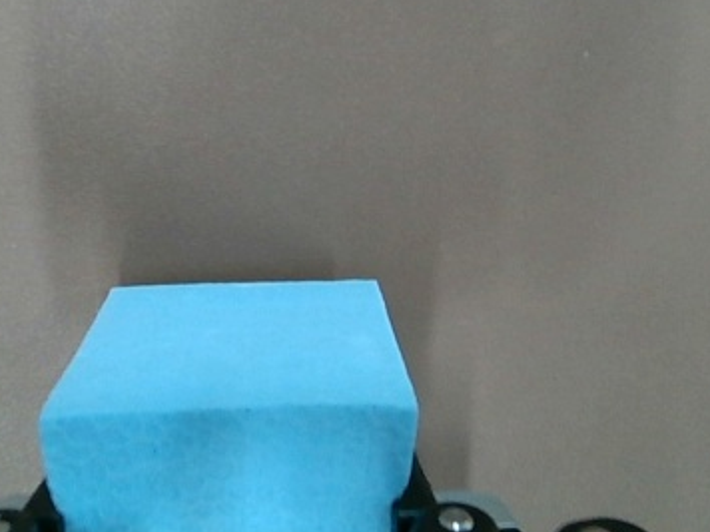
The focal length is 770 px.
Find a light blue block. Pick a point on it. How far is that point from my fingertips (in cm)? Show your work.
Where the fingertips would meet: pixel (243, 449), depth ≈ 16.4 cm
Light blue block: pixel (230, 425), depth ≈ 11.7 cm
Forward = object depth - fingertip depth = 11.7 - 16.4 = -4.7 cm
Right of the fingertips ≈ 0.1 cm
Down from the fingertips ≈ -2.1 cm
Total distance = √(forward² + right² + down²) = √((-4.7)² + 0.1² + (-2.1)²) = 5.1 cm
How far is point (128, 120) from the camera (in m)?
0.173
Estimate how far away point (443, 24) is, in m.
0.175
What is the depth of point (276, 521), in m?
0.120
